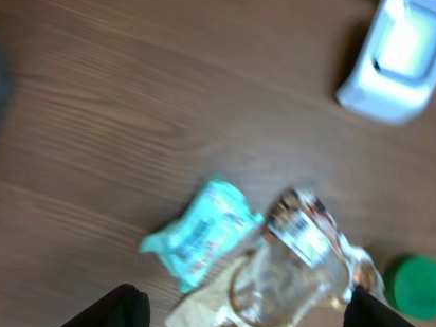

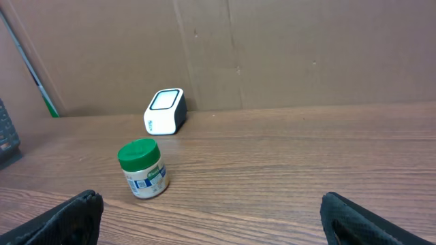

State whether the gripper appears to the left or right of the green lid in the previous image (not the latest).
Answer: left
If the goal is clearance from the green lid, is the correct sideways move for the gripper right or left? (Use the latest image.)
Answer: right
